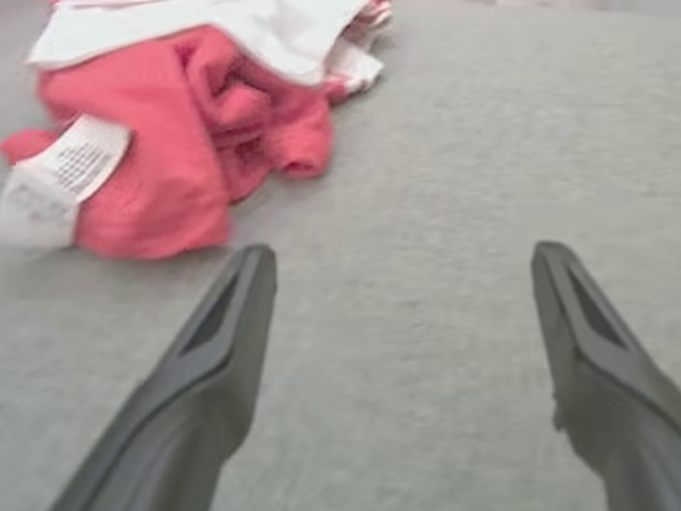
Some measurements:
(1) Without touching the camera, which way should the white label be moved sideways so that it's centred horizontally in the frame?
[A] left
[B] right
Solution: [B] right
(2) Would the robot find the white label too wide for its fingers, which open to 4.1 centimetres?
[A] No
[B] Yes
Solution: [A] No
